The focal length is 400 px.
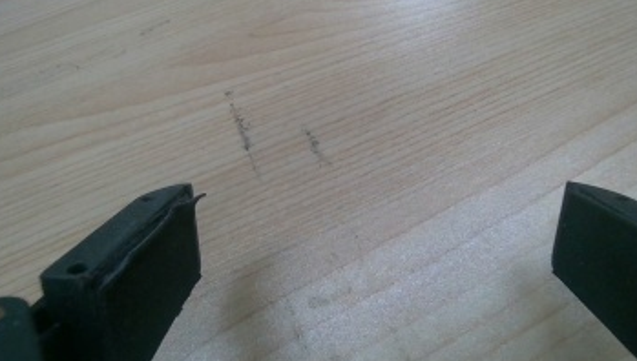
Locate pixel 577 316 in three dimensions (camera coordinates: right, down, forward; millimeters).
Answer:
(67, 35, 99)

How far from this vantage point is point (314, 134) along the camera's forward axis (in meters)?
0.138

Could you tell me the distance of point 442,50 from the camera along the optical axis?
0.489ft

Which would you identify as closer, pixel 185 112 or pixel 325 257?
pixel 325 257

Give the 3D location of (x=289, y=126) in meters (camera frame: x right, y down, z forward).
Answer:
(-0.010, -0.019, 0.141)

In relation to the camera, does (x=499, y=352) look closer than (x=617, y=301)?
No

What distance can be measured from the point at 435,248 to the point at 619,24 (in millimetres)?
117

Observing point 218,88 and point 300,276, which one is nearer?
point 300,276

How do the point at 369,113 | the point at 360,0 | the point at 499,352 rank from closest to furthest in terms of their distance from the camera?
the point at 499,352
the point at 369,113
the point at 360,0

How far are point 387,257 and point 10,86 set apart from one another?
0.563 feet

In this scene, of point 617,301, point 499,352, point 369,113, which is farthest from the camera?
point 369,113

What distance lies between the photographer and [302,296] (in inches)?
4.38

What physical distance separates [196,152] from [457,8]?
118 millimetres

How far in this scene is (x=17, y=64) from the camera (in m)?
0.177

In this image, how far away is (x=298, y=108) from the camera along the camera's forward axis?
0.472 ft

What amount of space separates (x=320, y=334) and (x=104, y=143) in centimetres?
10.5

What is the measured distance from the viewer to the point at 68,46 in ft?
0.585

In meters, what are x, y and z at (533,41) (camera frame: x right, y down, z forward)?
(0.081, -0.053, 0.146)

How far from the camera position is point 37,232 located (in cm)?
13.3

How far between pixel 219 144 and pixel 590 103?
128 millimetres

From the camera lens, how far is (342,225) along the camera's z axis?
0.120 metres

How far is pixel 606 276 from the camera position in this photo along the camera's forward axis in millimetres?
74

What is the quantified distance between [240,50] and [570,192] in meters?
0.130
